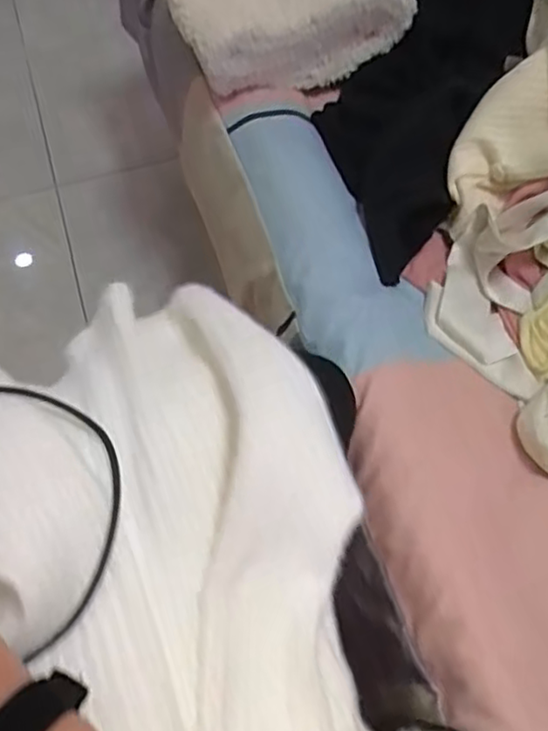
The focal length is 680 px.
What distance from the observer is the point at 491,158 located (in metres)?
0.631

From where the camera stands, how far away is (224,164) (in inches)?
26.82

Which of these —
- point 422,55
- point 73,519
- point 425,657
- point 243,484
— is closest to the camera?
point 73,519

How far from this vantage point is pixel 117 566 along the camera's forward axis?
1.269ft

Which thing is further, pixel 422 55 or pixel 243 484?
pixel 422 55

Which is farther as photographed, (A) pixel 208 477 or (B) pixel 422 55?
(B) pixel 422 55

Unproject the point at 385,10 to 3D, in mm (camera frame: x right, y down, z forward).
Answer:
(108, -346, 655)

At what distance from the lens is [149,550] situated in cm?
40.2

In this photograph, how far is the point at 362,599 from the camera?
0.612 meters

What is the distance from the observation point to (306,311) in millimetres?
619

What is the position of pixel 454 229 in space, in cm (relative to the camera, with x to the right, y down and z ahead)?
(17.3, -13.1, 65.2)

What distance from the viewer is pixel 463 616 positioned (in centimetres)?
51.0

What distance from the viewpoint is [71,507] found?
1.276 feet

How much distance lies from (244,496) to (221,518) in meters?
0.020

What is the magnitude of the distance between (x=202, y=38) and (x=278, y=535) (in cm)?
45.0

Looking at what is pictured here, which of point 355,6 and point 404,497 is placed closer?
point 404,497

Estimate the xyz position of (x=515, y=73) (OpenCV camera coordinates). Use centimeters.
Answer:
(21.6, -26.1, 60.7)

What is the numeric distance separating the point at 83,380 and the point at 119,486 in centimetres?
11.8

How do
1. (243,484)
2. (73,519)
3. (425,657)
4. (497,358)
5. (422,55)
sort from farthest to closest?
(422,55)
(497,358)
(425,657)
(243,484)
(73,519)

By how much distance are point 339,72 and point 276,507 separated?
482 mm

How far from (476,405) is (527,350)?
9.3cm

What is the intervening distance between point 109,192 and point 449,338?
2.380ft

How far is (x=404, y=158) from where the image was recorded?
2.073 feet
